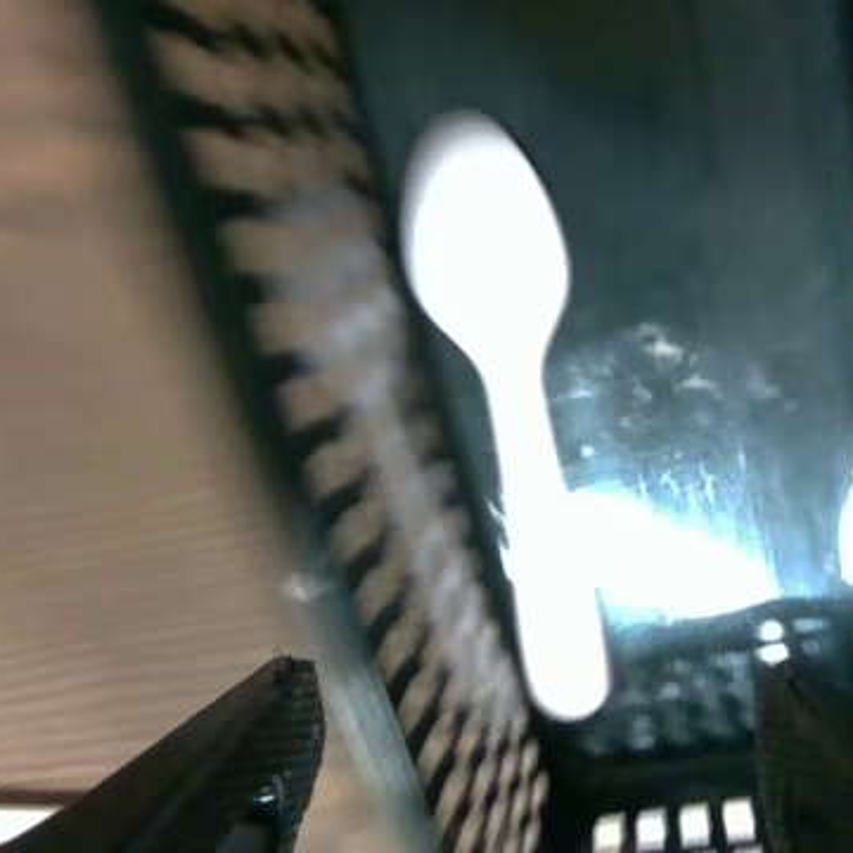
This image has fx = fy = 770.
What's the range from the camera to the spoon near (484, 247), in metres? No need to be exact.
about 0.17m
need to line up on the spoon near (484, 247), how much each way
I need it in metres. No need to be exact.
left by 0.01m, up by 0.03m
